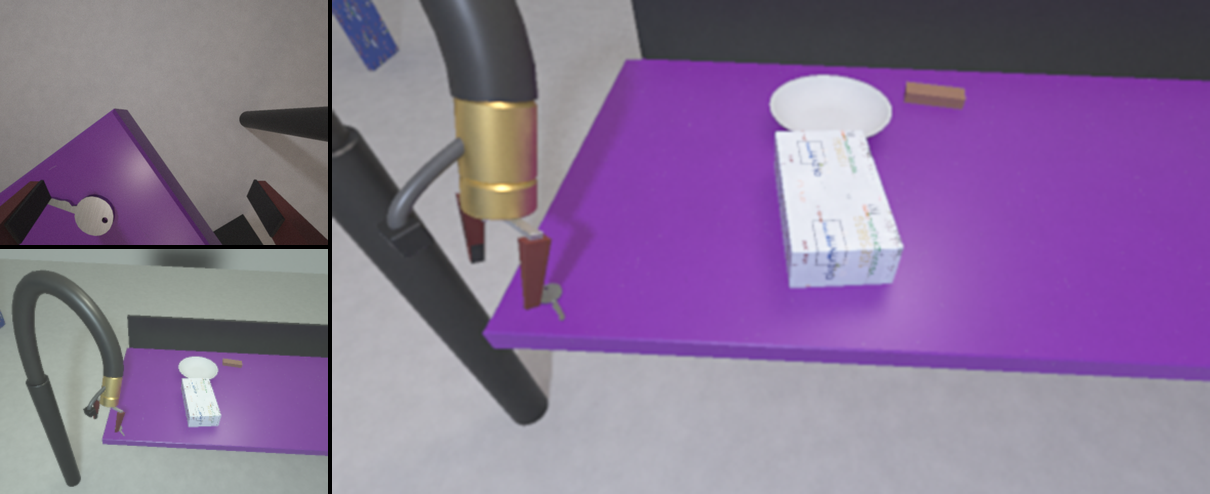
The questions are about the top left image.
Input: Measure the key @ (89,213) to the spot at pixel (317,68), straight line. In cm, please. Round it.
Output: 115
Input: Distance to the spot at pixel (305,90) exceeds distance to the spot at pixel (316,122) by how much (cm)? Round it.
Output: 44
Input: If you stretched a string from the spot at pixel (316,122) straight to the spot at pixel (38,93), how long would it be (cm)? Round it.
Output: 128
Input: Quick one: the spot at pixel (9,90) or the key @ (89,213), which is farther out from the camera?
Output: spot at pixel (9,90)
